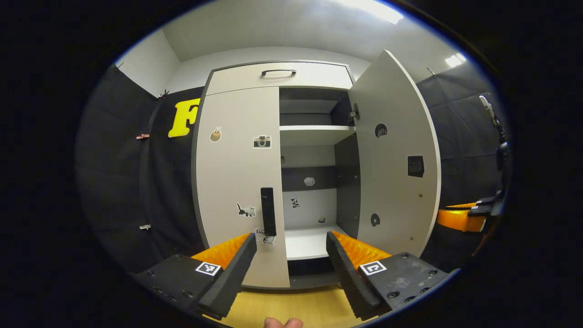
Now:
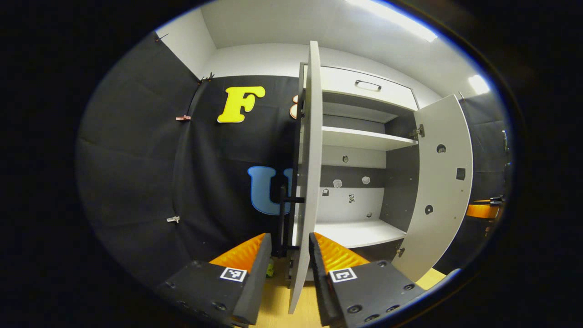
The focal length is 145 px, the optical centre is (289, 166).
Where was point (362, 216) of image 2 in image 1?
[313, 222]
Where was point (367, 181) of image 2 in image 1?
[312, 183]
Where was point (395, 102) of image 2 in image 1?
[320, 84]
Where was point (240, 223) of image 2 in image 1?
[197, 230]
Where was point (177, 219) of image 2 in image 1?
[148, 227]
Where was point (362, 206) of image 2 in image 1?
[311, 211]
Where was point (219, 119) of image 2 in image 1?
[169, 134]
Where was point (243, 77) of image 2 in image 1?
[191, 90]
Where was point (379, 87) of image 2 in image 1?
[293, 72]
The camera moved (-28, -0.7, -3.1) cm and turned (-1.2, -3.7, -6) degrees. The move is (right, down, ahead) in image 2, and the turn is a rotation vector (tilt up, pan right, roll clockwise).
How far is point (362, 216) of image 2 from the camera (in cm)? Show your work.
Match in image 1: (313, 222)
Lens distortion: too large to triangulate
Depth by eye ≈ 70.7 cm
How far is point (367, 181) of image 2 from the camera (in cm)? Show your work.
Match in image 1: (312, 183)
Lens distortion: too large to triangulate
Depth by eye ≈ 71.0 cm
